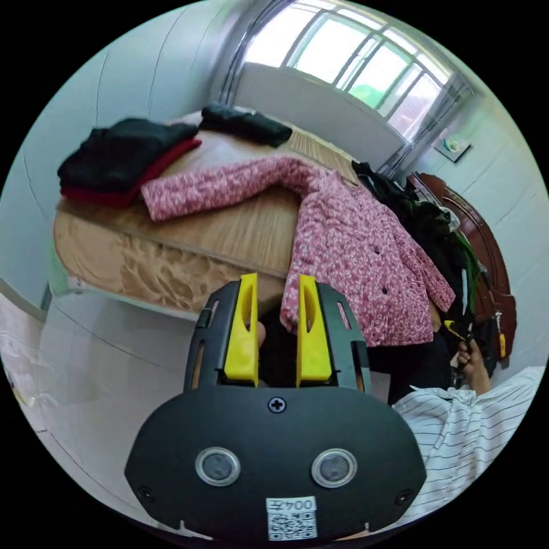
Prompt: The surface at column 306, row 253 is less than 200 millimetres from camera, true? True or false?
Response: false

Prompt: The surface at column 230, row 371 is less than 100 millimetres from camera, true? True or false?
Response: true

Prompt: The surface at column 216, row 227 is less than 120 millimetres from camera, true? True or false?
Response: false

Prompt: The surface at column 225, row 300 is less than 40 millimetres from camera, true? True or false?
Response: false

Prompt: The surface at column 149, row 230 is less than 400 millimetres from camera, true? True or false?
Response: true

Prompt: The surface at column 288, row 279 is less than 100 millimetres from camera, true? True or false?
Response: false

